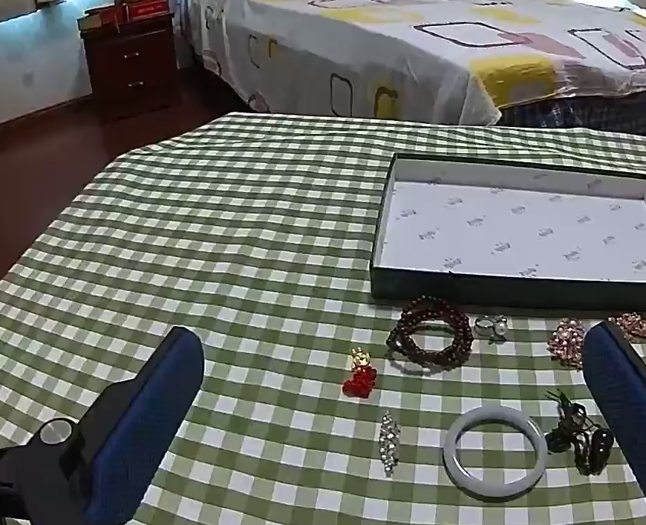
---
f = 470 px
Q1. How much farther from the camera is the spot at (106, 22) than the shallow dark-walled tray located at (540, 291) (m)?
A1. About 1.429 m

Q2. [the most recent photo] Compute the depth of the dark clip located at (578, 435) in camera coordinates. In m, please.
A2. About 0.275 m

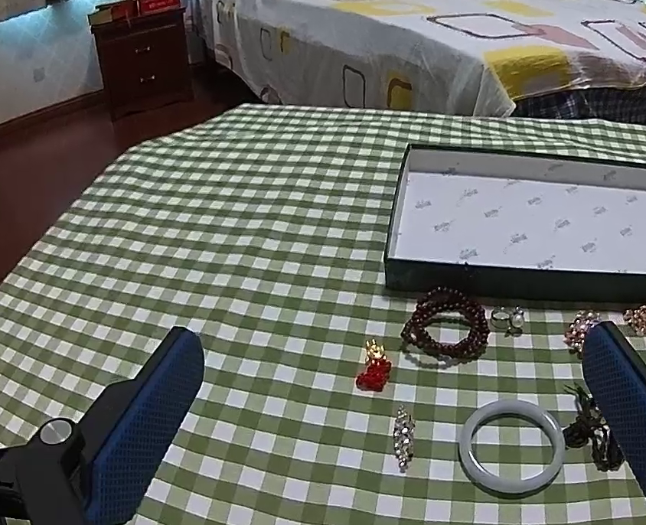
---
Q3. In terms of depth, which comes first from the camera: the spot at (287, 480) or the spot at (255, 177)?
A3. The spot at (287, 480)

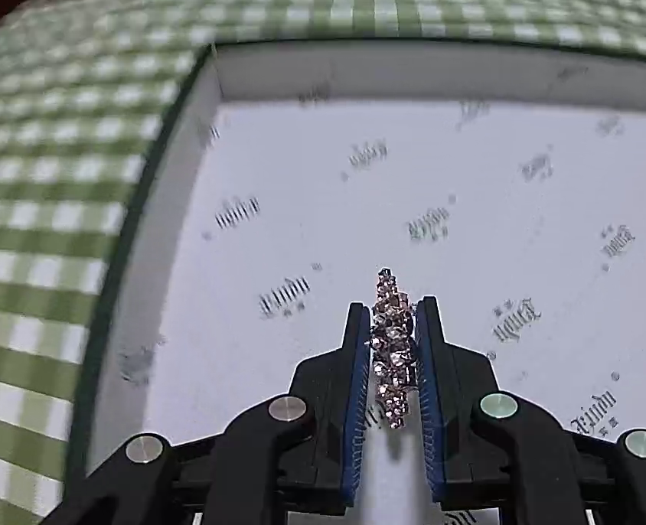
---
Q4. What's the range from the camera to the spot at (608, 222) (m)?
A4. About 0.165 m

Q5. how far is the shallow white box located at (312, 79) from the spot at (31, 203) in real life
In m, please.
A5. About 0.149 m

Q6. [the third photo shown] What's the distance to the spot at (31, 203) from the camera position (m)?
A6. About 0.192 m

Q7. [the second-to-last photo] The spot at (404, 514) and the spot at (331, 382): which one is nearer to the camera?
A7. The spot at (404, 514)

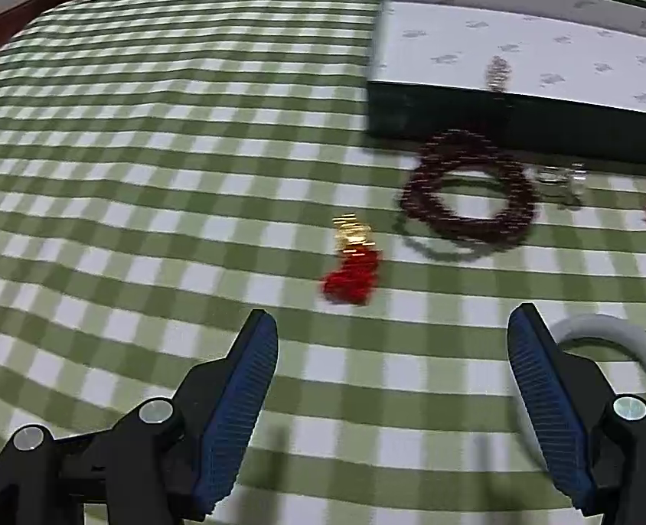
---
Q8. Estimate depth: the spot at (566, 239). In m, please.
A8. About 0.195 m

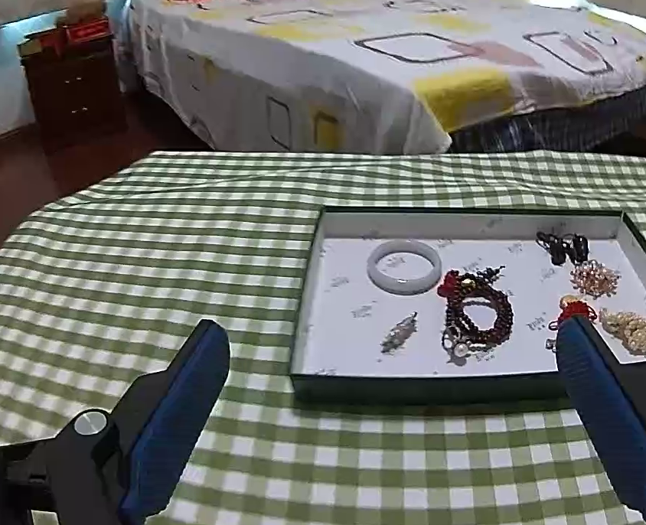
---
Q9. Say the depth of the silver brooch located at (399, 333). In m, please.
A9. About 0.368 m

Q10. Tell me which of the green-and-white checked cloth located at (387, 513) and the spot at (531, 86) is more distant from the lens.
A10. The spot at (531, 86)

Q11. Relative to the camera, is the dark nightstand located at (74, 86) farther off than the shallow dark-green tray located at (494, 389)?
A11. Yes

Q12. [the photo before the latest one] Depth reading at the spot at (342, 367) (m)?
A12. About 0.168 m

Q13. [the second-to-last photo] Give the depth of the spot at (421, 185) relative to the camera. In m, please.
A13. About 0.209 m

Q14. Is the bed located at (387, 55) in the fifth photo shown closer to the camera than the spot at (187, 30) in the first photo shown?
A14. Yes

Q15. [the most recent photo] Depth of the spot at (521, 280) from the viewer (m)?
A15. About 0.413 m

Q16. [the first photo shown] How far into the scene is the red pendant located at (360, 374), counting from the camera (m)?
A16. About 0.332 m

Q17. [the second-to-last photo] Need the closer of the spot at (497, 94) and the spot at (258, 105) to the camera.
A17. The spot at (497, 94)

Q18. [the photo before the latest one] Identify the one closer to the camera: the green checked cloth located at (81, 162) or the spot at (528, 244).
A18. The spot at (528, 244)

